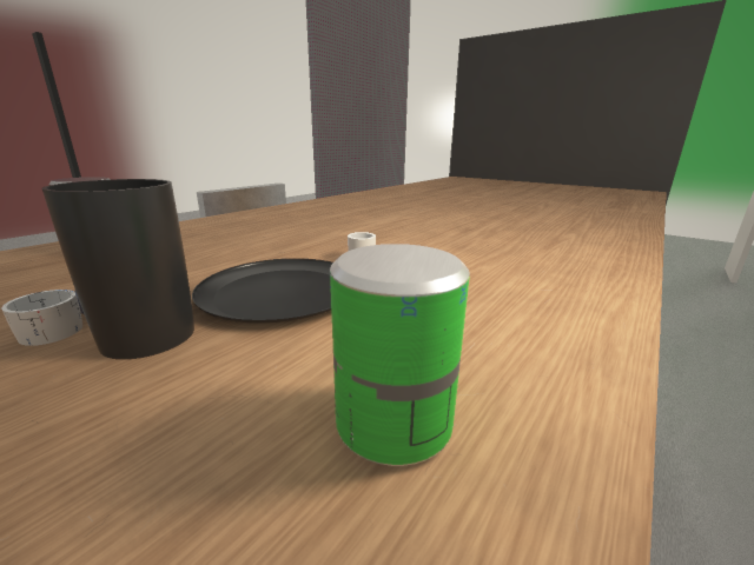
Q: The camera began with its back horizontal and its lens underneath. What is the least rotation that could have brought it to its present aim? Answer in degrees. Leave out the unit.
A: 69
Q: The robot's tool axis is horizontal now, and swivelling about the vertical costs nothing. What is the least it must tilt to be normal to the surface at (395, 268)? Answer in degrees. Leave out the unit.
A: 90
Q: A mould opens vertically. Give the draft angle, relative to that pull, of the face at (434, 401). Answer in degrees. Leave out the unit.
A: 0
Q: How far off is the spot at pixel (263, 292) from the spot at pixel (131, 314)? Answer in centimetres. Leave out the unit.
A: 15.1
